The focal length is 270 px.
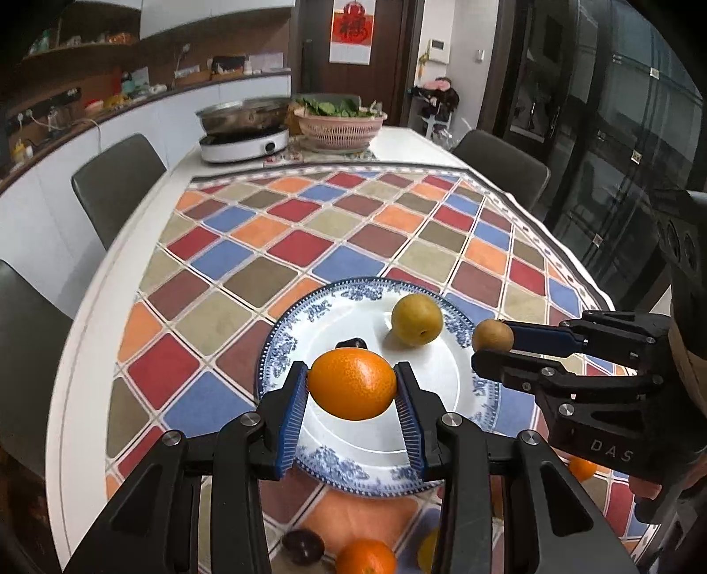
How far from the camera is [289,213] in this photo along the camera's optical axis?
410 millimetres

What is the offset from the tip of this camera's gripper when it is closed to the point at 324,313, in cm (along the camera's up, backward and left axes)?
(2.2, -13.8, 2.5)

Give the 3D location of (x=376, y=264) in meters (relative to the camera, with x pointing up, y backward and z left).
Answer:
(0.045, -0.338, -0.032)

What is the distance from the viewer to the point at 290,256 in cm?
33.7

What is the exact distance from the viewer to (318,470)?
0.545 feet

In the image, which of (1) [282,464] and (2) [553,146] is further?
(2) [553,146]

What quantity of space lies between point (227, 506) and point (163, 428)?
0.203 m

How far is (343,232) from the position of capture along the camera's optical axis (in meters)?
0.382

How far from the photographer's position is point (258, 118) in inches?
19.73

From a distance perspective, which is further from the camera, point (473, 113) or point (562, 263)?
point (473, 113)

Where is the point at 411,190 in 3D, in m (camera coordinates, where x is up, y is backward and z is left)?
(0.220, -0.504, -0.122)

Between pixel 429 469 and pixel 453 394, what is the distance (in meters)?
0.178

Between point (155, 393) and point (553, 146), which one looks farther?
point (553, 146)

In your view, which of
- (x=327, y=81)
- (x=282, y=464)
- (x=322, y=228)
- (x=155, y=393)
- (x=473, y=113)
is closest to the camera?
(x=282, y=464)

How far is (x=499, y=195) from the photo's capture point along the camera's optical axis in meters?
0.564

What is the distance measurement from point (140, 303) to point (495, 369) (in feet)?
1.202

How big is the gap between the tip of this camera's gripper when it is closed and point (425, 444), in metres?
0.066

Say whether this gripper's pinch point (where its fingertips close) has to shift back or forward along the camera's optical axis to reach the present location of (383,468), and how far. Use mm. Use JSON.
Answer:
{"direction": "forward", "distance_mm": 42}

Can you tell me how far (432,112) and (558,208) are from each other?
1173 mm

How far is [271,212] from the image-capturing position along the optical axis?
1.348ft

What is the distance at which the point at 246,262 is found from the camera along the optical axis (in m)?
0.325

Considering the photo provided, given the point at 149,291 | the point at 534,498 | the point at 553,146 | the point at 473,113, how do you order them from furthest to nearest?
1. the point at 473,113
2. the point at 553,146
3. the point at 149,291
4. the point at 534,498

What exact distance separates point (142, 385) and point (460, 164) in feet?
2.871

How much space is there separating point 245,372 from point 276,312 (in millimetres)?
74

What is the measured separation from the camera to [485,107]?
51.79 inches

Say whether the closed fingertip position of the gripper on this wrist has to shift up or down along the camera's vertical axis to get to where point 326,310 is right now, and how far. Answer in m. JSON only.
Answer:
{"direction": "up", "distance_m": 0.024}

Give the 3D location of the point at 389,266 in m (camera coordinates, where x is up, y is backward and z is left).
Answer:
(0.042, -0.337, -0.048)
